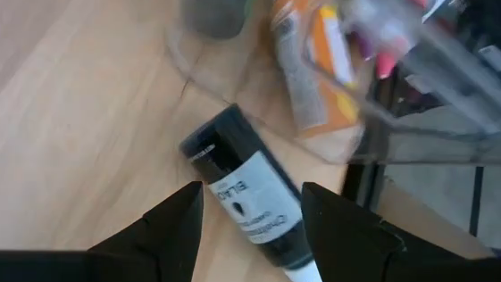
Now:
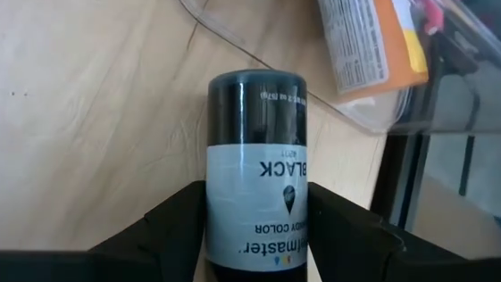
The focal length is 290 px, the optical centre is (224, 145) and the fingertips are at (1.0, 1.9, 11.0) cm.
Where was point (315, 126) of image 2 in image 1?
[281, 155]
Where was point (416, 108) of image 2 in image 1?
[363, 143]
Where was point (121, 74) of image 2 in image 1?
[133, 112]
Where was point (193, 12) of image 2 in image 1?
[185, 73]
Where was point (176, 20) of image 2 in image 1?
[173, 78]
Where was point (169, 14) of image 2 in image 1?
[168, 74]
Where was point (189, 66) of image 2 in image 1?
[182, 108]
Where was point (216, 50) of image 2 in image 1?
[202, 98]
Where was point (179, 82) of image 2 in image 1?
[175, 117]
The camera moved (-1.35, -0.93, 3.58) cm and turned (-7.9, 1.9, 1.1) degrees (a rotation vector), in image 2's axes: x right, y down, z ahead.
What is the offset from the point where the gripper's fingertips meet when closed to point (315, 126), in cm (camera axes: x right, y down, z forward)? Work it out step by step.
In image 1: (281, 155)
Lens distortion: small
With the camera's turn undone = (281, 155) rotated by (7.9, -1.9, -1.1) degrees = (271, 114)
Shift in x = 271 - 315 = -44 px
Pixels from centre = 271 - 224 = 47 px
Depth = (focal length * move right - pixels from centre * move ahead) / shift = (290 * (-1.35) - 47 * 3.58) / (-44) = (-391.5 - 168.26) / (-44) = -559.76 / (-44) = 12.7 cm
Right of the camera = (x - centre x) * depth / focal length = (315 - 224) * 12.7 / 290 = 4.0 cm
Down from the camera = (y - centre y) * depth / focal length = (126 - 145) * 12.7 / 290 = -0.8 cm
From the fingertips = (right, down, depth) - fingertips = (4.0, -0.8, 12.7) - (1.0, 1.9, 11.0) = (3.0, -2.7, 1.7) cm
Would the fingertips close on that exact spot? no
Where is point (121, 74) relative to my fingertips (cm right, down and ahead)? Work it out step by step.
In image 1: (133, 112)
Lens distortion: small
With the camera's turn undone = (133, 112) rotated by (7.9, -1.9, -1.1) degrees = (119, 72)
Shift in x = 119 - 121 = -2 px, too small to triangulate
Depth by eye: about 9.1 cm
Right of the camera = (x - centre x) * depth / focal length = (121 - 224) * 9.1 / 290 = -3.2 cm
Down from the camera = (y - centre y) * depth / focal length = (74 - 145) * 9.1 / 290 = -2.2 cm
From the fingertips = (right, down, depth) - fingertips = (-3.2, -2.2, 9.1) - (1.0, 1.9, 11.0) = (-4.2, -4.1, -1.9) cm
Would the fingertips close on that exact spot? no
